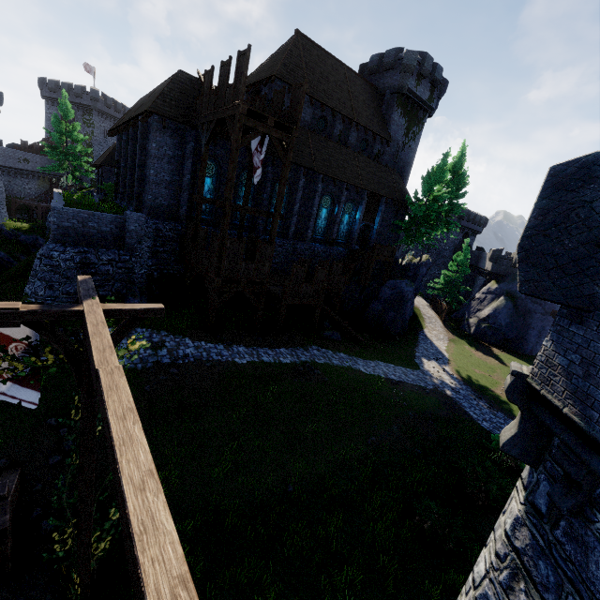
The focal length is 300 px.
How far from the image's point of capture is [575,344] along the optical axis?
13.1 feet

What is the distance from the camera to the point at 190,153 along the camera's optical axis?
1878cm

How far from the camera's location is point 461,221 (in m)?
54.8

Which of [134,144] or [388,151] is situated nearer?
[134,144]

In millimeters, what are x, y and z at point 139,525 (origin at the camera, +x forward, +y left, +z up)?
(2053, 1100, -1543)

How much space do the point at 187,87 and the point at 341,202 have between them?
14.7 m

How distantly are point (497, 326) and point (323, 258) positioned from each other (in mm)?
25285

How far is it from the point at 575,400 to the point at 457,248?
60.3 meters

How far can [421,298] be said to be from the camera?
46719 millimetres

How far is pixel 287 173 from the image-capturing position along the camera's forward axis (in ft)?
52.0

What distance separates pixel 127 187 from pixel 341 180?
17.1 m

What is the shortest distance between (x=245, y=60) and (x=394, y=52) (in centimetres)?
2678

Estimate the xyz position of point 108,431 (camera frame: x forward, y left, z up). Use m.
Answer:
(2.87, 1.83, -1.26)

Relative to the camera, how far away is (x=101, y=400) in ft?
10.7

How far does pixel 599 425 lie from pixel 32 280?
21.0 meters

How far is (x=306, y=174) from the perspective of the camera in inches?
945

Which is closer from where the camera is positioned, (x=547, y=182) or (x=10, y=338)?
(x=547, y=182)

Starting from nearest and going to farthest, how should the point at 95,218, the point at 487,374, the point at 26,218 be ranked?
the point at 95,218, the point at 487,374, the point at 26,218

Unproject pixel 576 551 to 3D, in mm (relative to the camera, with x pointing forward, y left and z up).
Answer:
(3826, -3521, -3210)

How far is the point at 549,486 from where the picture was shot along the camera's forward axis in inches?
174

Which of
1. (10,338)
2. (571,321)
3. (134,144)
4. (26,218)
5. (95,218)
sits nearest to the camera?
(571,321)

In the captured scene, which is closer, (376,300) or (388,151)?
(376,300)

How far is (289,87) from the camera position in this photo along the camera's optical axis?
24125 mm
